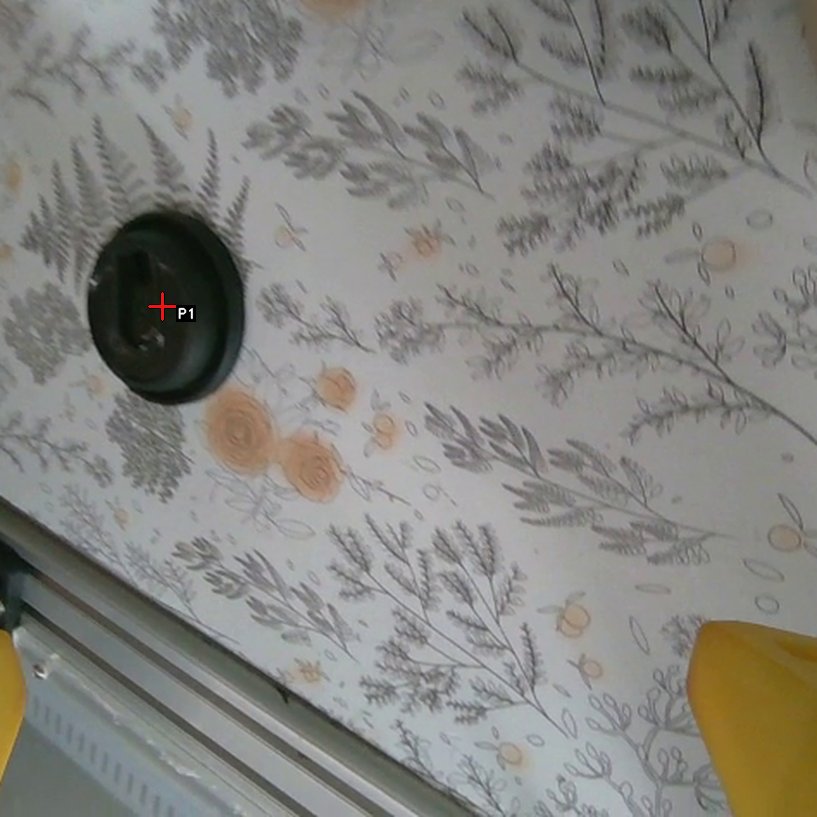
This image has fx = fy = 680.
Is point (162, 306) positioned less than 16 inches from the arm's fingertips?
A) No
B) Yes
B) Yes

